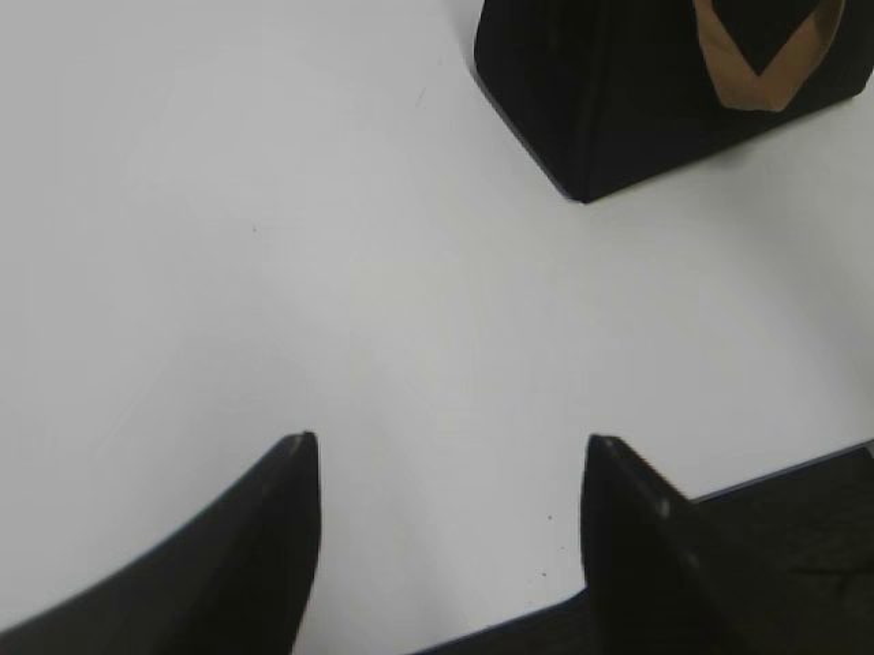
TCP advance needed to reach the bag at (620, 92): 290 mm
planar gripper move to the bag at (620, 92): 96 mm to the right; 52 mm up
